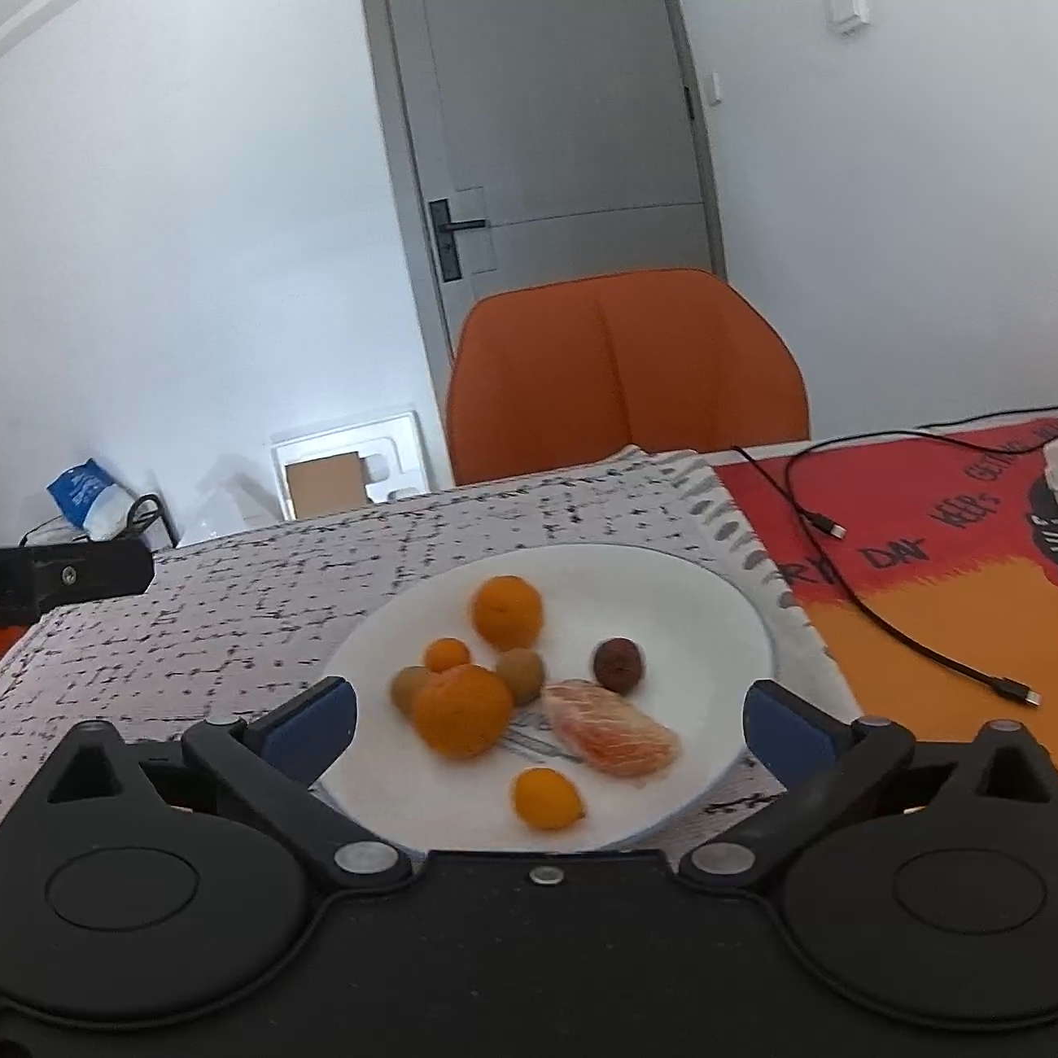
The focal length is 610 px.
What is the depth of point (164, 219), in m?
1.381
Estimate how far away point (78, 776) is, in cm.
6.4
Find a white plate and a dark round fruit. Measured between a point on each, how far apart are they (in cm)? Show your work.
White plate: pixel (701, 603), depth: about 28.8 cm
Dark round fruit: pixel (619, 664), depth: about 26.9 cm
Offset across the image: about 4.9 cm
Depth offset = 28.8 - 26.9 = 1.9 cm
Straight-line distance = sqrt(offset across the image^2 + depth offset^2) = sqrt(4.9^2 + 1.9^2) = 5.3 cm
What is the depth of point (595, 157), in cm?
143.8
